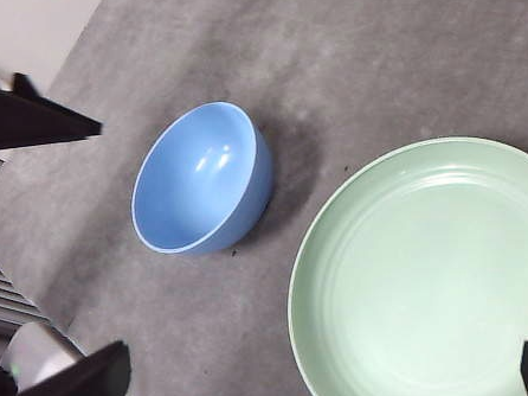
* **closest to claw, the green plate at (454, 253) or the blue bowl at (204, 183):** the green plate
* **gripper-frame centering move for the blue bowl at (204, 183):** left 11.3 cm / down 6.9 cm
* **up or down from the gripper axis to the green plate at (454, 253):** down
